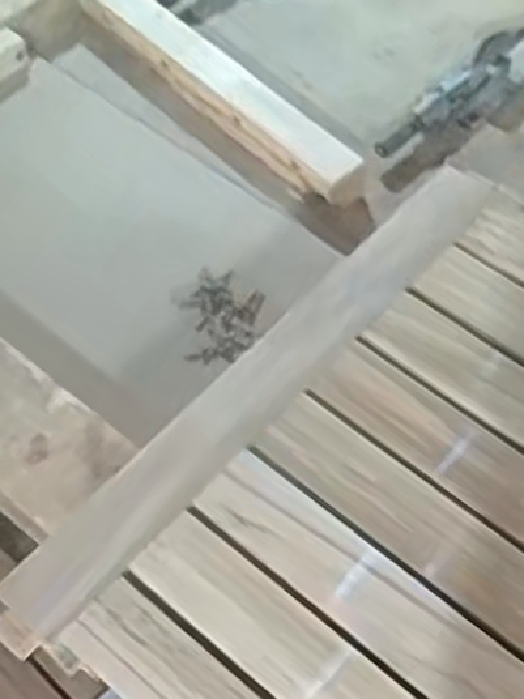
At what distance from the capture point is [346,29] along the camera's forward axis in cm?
113.1

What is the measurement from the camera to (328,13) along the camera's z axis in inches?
45.06

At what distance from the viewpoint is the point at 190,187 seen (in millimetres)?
961

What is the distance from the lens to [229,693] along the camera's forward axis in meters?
0.49

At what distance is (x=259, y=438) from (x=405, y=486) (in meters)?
0.09

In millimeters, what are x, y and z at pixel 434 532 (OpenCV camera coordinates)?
(98, 104, 536)

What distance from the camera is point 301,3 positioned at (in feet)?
3.79

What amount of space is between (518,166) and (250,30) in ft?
1.16

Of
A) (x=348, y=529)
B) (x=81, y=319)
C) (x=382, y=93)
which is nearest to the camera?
(x=348, y=529)

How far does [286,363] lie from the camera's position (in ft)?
1.97

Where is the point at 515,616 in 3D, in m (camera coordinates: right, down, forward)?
(0.137, 0.145, 0.504)

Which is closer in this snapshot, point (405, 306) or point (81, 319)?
point (405, 306)

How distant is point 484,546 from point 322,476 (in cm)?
10.2

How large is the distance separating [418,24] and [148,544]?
2.645 ft

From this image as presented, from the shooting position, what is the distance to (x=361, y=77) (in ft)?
3.50

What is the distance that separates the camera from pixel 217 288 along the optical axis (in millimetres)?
885

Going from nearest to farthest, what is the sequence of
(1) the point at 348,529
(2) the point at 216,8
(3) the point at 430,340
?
(1) the point at 348,529 < (3) the point at 430,340 < (2) the point at 216,8

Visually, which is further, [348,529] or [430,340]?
[430,340]

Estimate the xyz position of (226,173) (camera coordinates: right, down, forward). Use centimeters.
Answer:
(-3.4, -17.6, 97.9)

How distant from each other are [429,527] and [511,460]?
0.07 metres

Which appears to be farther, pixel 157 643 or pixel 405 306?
pixel 405 306

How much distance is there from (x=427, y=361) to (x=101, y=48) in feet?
2.33

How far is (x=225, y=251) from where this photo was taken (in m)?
0.93
